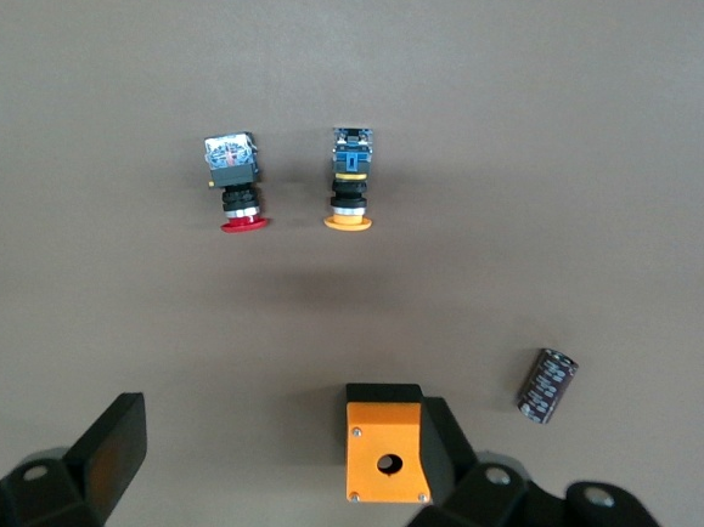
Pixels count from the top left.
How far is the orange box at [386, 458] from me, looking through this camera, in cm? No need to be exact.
40 centimetres
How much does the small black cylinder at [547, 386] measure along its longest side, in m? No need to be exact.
0.07 metres
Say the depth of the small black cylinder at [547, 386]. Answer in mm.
418 millimetres
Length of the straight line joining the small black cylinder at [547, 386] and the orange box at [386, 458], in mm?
158 millimetres
